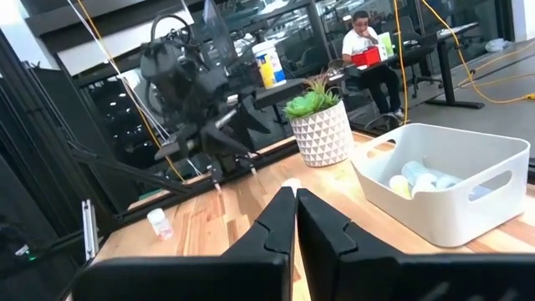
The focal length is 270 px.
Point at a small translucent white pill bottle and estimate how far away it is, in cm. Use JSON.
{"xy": [159, 221], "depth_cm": 57.2}
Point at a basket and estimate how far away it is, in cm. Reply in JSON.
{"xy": [483, 158], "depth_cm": 35.3}
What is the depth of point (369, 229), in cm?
37.8
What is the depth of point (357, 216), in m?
0.415
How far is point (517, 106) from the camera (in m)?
2.627
